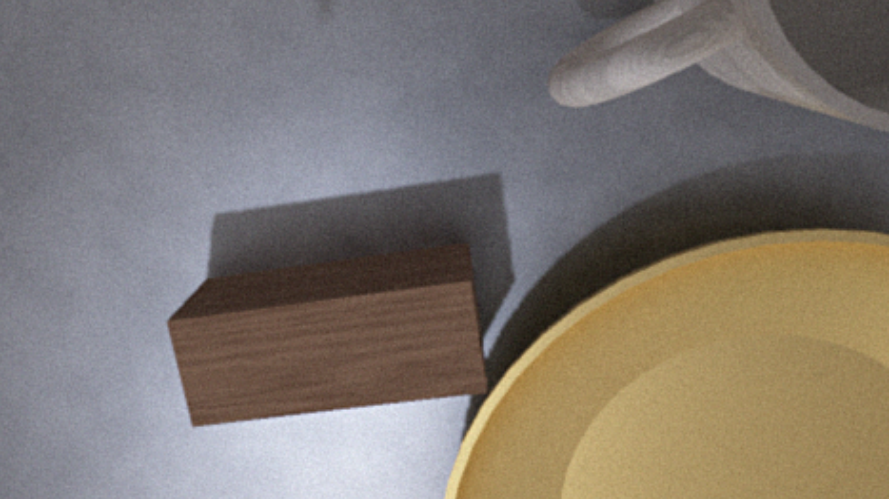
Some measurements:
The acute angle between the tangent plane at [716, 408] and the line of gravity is 90 deg.
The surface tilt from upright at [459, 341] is 90 deg.
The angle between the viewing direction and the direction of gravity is 16 deg.
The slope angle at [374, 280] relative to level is 90 deg.
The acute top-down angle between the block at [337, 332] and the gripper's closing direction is 10 deg.
